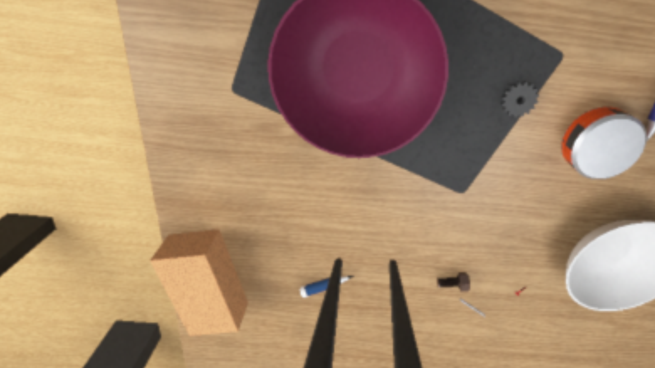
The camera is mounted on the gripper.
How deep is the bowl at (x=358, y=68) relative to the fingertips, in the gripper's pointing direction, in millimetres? roughly 301 millimetres
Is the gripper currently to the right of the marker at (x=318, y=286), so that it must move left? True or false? true
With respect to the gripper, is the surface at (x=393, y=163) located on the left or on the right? right
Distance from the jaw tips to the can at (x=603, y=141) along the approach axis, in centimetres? roughly 28.1 centimetres
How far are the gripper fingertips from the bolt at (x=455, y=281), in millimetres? roughly 444 millimetres
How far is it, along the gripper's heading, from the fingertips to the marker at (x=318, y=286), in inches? roughly 11.9 inches
